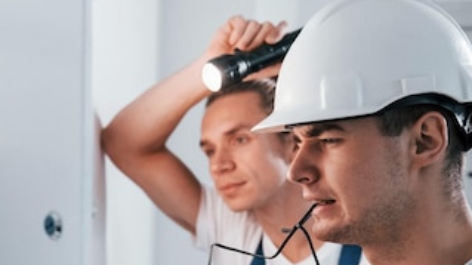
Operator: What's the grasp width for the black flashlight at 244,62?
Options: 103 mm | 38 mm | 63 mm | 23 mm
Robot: 38 mm
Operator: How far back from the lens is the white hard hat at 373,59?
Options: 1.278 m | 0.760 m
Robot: 1.278 m
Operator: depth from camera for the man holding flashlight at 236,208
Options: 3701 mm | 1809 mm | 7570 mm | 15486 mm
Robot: 1809 mm
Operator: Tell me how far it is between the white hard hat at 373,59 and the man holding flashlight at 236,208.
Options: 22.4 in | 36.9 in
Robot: 22.4 in
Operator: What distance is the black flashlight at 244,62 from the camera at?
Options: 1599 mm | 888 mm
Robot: 1599 mm
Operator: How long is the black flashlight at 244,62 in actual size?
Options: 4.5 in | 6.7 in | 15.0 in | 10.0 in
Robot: 6.7 in
